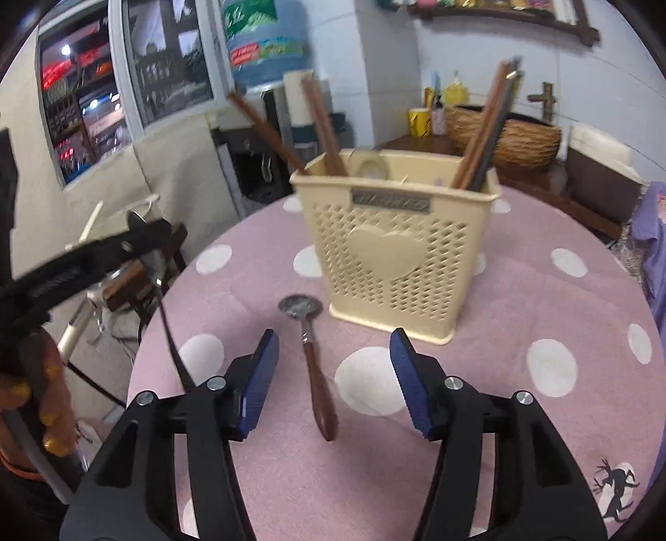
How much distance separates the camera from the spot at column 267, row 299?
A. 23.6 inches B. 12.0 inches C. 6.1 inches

B

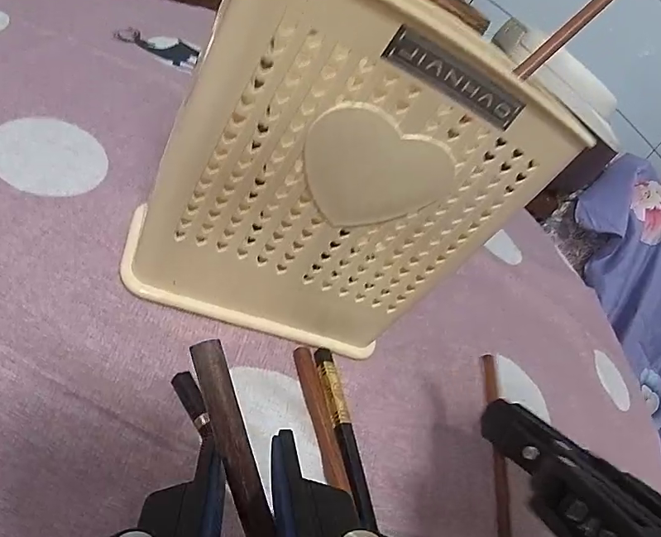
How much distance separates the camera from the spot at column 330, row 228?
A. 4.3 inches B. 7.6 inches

B

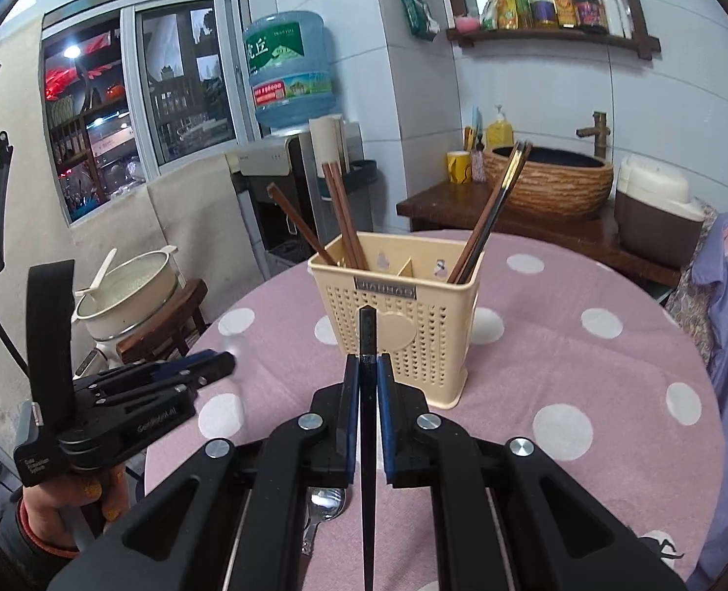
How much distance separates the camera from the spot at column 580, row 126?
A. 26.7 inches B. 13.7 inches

A

